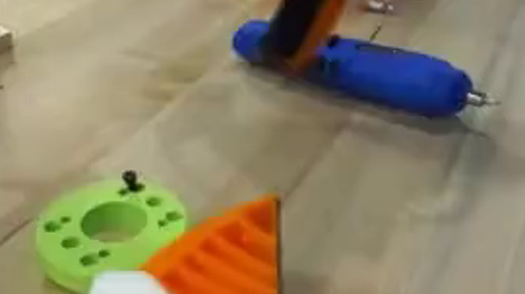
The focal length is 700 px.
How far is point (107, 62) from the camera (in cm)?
61.7
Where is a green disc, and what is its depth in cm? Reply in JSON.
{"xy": [105, 227], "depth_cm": 42.7}
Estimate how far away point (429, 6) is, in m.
0.76
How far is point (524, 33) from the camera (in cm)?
70.5
